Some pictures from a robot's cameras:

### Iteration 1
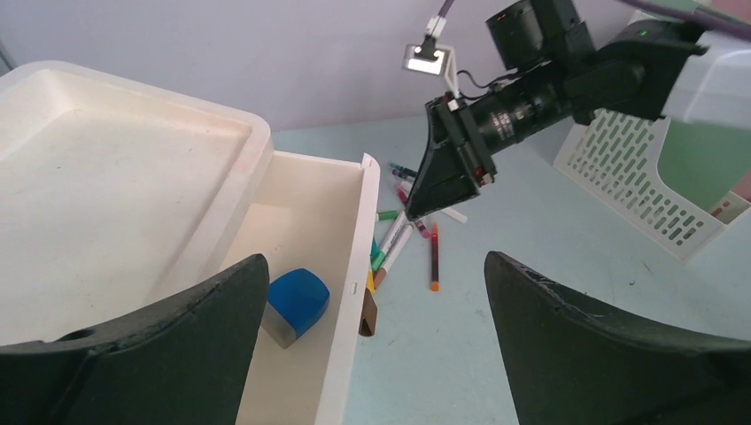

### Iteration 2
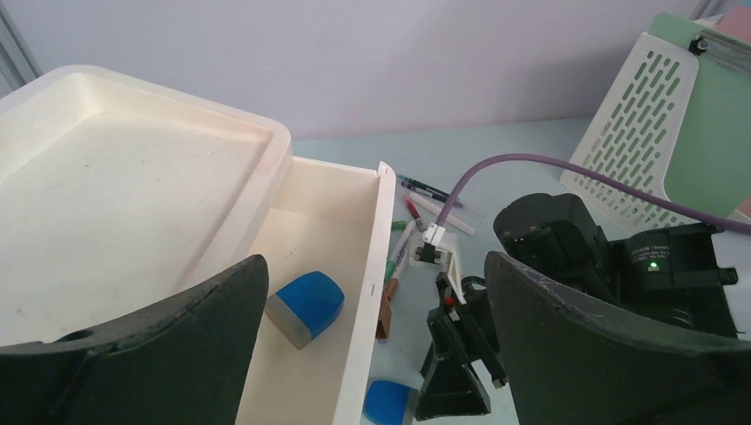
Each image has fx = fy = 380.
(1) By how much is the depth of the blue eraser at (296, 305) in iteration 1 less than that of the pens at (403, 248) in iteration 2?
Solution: 0.277 m.
